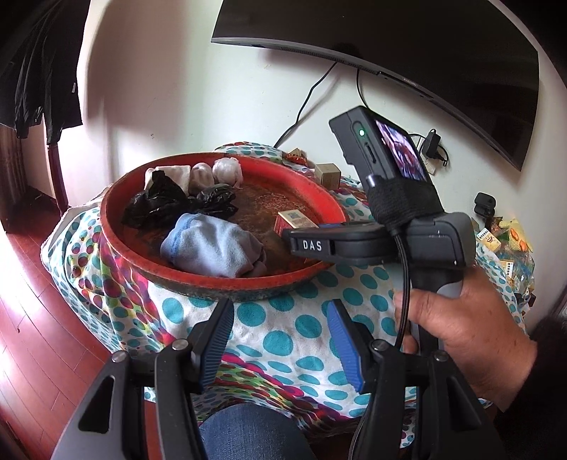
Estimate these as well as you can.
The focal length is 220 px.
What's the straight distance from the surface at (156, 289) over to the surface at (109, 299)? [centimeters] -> 14.3cm
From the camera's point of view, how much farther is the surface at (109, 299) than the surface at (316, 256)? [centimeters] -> 9.3cm
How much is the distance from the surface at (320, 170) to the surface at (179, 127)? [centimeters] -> 49.8cm
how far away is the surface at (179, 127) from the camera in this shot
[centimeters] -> 58.3cm
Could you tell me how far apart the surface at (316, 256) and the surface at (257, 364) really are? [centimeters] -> 14.6cm
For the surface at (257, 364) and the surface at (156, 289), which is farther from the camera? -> the surface at (257, 364)
